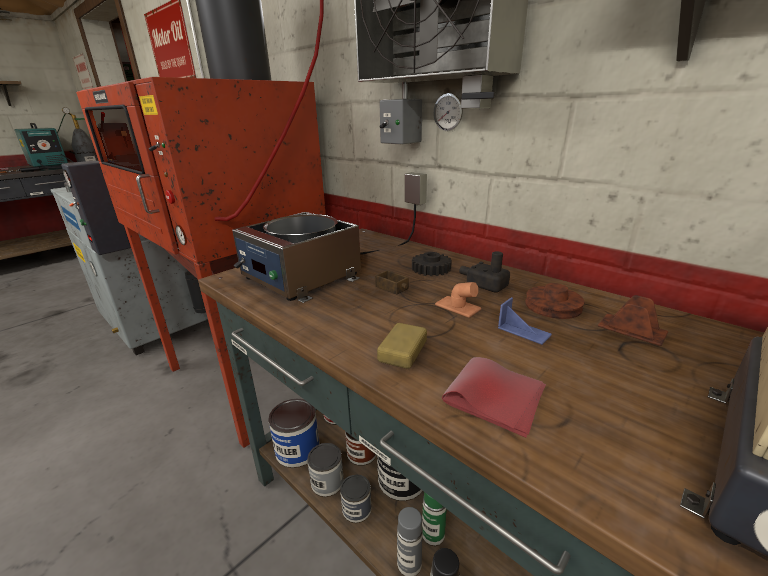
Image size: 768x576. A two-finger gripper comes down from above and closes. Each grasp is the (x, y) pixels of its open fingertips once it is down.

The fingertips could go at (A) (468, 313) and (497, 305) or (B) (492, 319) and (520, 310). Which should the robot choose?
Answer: B

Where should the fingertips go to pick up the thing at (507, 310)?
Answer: [[496, 313], [531, 323]]

